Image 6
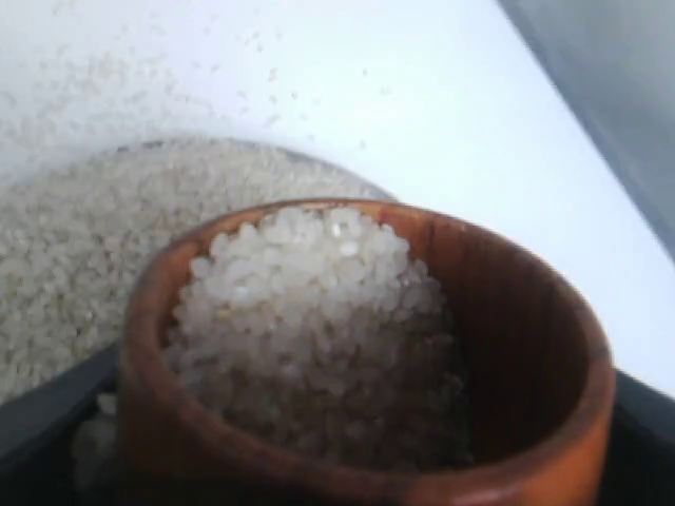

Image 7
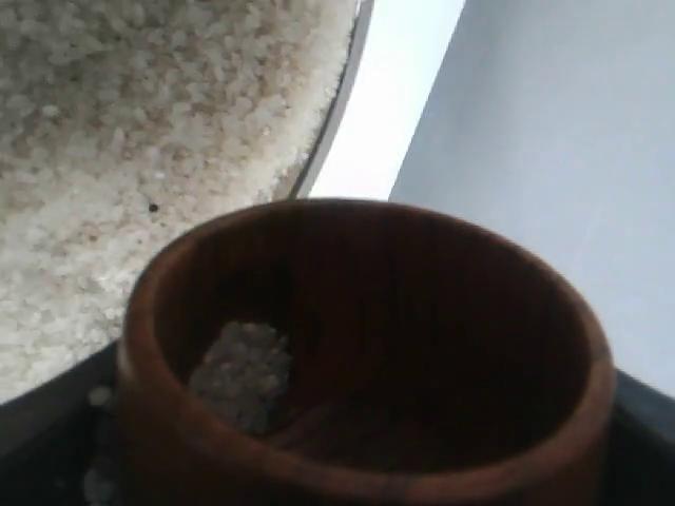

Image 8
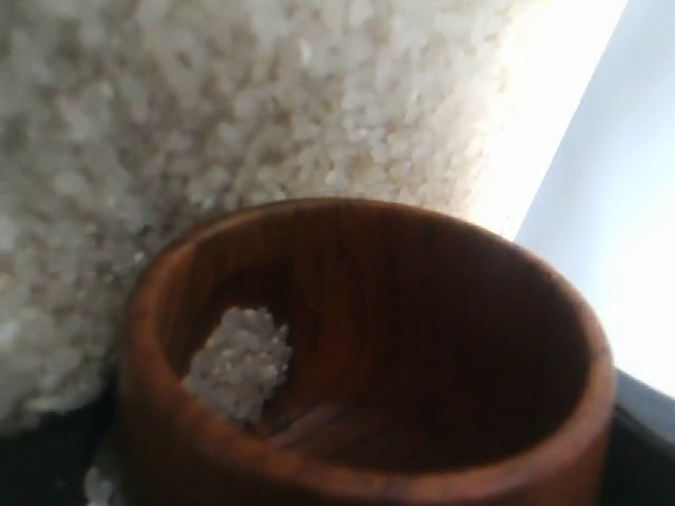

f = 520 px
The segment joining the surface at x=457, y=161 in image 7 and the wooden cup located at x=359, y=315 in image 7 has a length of 287 mm.
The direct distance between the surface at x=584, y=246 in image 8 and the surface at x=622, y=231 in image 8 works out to 26 mm.
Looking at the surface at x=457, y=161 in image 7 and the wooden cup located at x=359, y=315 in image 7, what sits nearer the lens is the wooden cup located at x=359, y=315 in image 7.
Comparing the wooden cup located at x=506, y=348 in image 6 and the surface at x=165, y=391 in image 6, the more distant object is the wooden cup located at x=506, y=348 in image 6.
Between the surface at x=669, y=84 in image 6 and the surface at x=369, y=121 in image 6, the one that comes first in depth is the surface at x=369, y=121 in image 6.
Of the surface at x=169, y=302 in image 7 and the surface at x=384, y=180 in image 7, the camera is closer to the surface at x=169, y=302 in image 7.
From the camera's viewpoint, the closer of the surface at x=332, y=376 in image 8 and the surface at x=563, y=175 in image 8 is the surface at x=332, y=376 in image 8.
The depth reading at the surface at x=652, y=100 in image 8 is 350 mm.
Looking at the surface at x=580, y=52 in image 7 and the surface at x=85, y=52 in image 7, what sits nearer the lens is the surface at x=85, y=52 in image 7.
